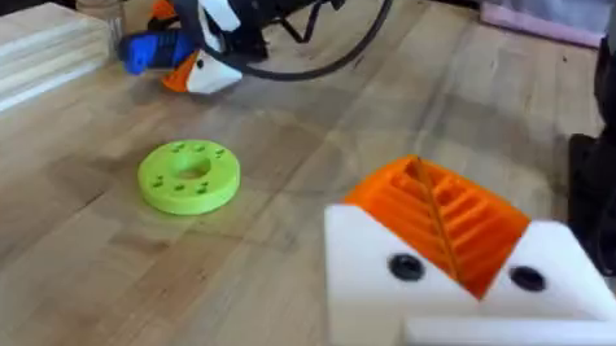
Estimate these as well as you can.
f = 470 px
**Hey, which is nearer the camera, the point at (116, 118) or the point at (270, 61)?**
the point at (116, 118)

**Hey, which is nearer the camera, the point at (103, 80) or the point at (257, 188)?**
the point at (257, 188)

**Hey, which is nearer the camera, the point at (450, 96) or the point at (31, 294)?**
the point at (31, 294)

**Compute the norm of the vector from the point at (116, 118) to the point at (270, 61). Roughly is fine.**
233 millimetres

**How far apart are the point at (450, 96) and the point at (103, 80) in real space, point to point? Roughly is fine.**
446 millimetres

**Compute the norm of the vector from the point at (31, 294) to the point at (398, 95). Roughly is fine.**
459 millimetres

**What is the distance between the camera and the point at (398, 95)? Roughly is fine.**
613 millimetres

